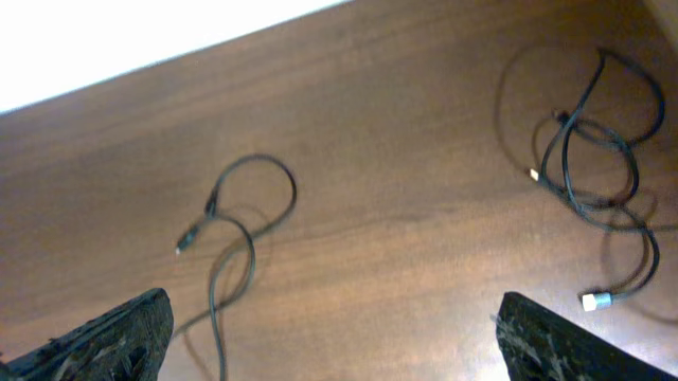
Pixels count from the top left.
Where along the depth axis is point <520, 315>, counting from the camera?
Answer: 8.4 centimeters
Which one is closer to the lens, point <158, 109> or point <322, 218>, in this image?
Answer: Point <322, 218>
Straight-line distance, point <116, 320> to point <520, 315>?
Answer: 9.3 centimeters
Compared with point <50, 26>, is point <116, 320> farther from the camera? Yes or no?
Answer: No
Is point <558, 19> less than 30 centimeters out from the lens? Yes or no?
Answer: No
